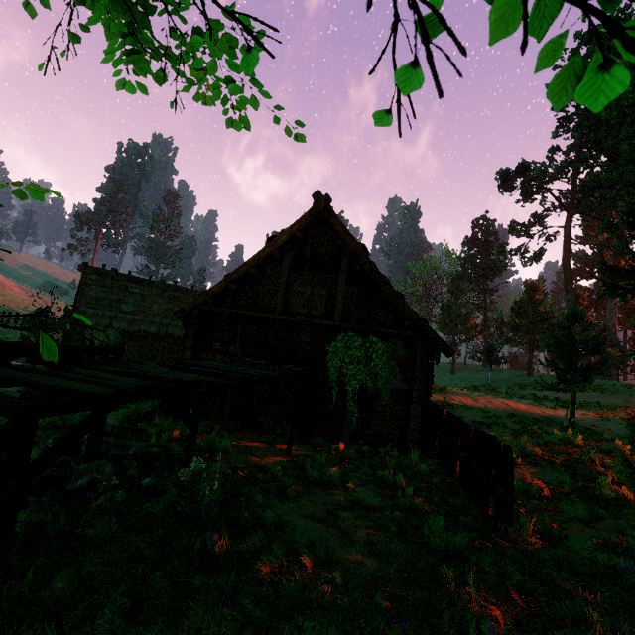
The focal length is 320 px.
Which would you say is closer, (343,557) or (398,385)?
(343,557)

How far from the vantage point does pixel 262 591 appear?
257 centimetres

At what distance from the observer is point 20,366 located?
10.4ft

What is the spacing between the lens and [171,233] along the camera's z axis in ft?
248

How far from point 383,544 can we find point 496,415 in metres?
15.1

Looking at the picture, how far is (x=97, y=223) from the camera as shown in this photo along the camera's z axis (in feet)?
214

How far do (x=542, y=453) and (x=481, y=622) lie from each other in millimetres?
8741

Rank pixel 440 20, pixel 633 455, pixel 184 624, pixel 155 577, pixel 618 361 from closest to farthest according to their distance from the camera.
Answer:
pixel 440 20, pixel 184 624, pixel 155 577, pixel 633 455, pixel 618 361

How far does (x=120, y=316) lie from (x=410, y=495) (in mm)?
26312

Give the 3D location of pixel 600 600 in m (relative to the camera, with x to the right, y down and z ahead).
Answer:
(2.91, 2.91, 3.26)

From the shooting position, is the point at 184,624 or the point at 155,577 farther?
the point at 155,577

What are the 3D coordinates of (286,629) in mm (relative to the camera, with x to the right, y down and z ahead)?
(-231, 2305, 2346)

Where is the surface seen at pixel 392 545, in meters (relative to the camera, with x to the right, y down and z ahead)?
(0.91, 2.77, 3.87)

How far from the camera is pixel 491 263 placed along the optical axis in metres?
46.4

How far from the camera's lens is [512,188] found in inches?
1399

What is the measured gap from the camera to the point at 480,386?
3394cm

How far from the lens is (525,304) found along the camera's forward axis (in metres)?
36.6

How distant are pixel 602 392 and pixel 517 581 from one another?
3313cm

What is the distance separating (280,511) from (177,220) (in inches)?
3395

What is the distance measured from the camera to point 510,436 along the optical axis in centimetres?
1155

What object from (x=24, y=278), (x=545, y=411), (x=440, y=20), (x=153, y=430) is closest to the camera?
(x=440, y=20)

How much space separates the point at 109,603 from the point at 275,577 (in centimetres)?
129

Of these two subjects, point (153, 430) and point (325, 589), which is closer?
point (325, 589)
